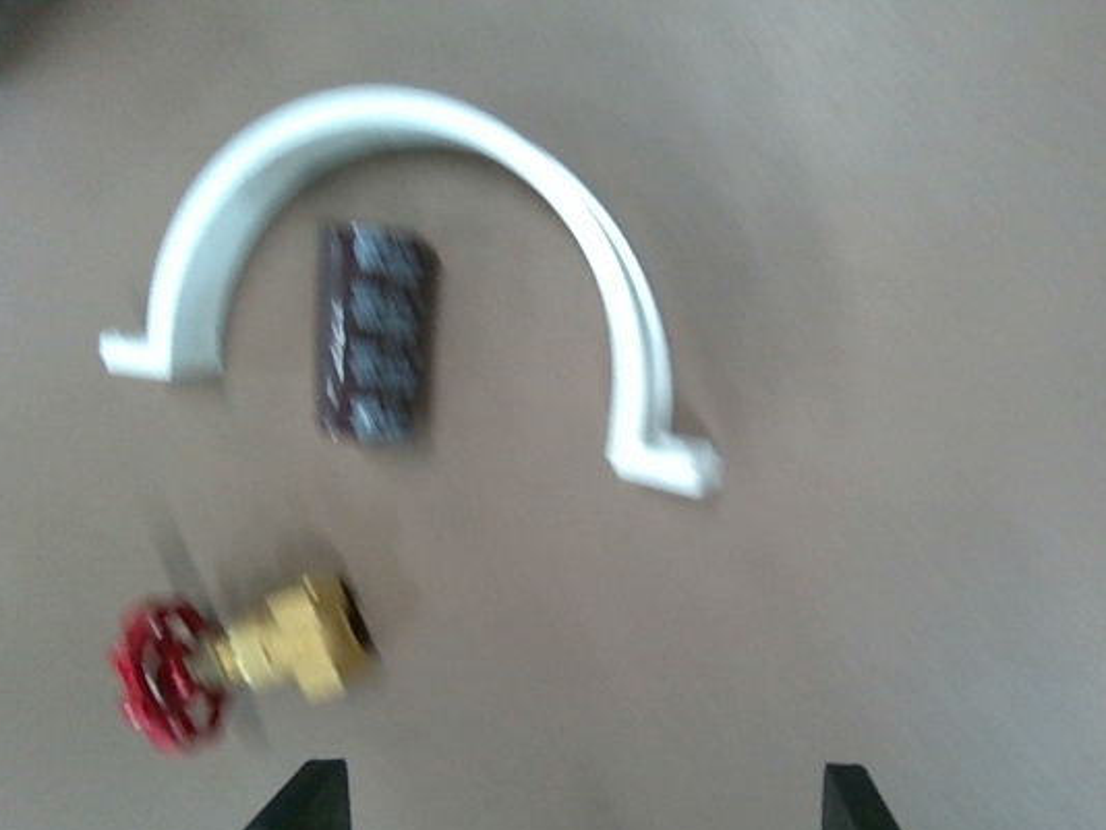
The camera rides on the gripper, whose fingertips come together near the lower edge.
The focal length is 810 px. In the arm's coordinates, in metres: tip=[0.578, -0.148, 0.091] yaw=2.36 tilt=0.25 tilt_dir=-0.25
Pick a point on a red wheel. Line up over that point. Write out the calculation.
Red wheel: pixel (170, 675)
Spot straight below the gripper: (668, 633)
Gap right in the image ≈ -0.165 m
Gap up in the image ≈ -0.014 m
Image right, in the arm's axes = (cos(yaw), sin(yaw)) = (cos(2.36), sin(2.36)) = (-0.710, 0.704)
Image up, in the arm's axes = (-sin(yaw), cos(yaw)) = (-0.704, -0.710)
Move = gap right × image right + gap up × image up = -0.165 × (-0.710, 0.704) + (-0.014) × (-0.704, -0.710) = (0.127, -0.106) m
Target = tip + move = (0.578, -0.148) + (0.127, -0.106) = (0.705, -0.254) m
Length of the move = √(0.127² + (-0.106)²) = 0.165 m
Lined up before moving (within 0.02 m)? 0.165 ≥ 0.02, so no
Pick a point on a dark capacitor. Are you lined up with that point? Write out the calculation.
Dark capacitor: pixel (373, 334)
Spot straight below the gripper: (668, 633)
Gap right in the image ≈ -0.081 m
Gap up in the image ≈ 0.096 m
Image right, in the arm's axes = (cos(yaw), sin(yaw)) = (cos(2.36), sin(2.36)) = (-0.710, 0.704)
Image up, in the arm's axes = (-sin(yaw), cos(yaw)) = (-0.704, -0.710)
Move = gap right × image right + gap up × image up = -0.081 × (-0.710, 0.704) + 0.096 × (-0.704, -0.710) = (-0.010, -0.125) m
Target = tip + move = (0.578, -0.148) + (-0.010, -0.125) = (0.568, -0.273) m
Length of the move = √((-0.010)² + (-0.125)²) = 0.125 m
Lined up (within 0.02 m)? 0.125 ≥ 0.02, so no
